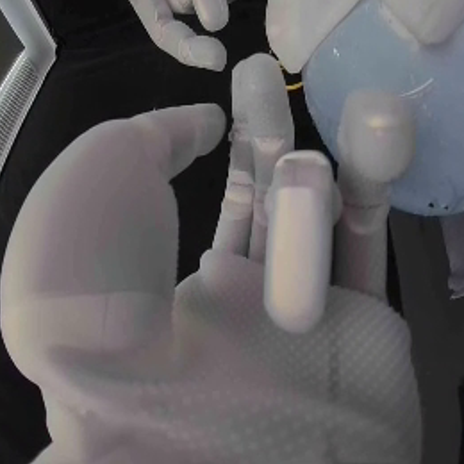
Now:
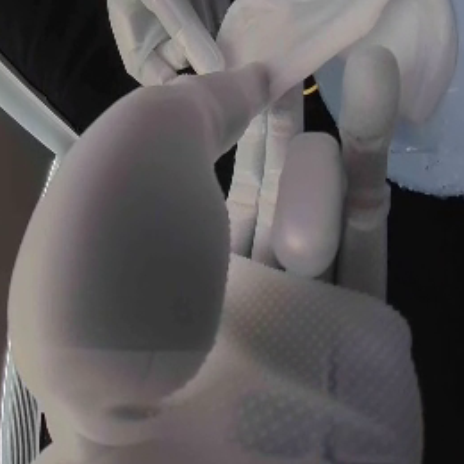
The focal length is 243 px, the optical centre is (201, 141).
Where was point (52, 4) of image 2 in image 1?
out of view
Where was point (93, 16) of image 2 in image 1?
out of view
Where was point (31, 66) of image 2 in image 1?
out of view
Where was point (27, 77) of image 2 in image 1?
out of view
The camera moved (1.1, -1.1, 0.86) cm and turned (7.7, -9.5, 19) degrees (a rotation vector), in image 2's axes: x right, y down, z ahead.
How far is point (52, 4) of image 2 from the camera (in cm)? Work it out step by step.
Match in image 1: out of view, so can't triangulate
Depth by eye ≈ 100.7 cm
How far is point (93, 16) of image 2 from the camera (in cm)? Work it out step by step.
Match in image 1: out of view, so can't triangulate
Depth by eye ≈ 106.4 cm
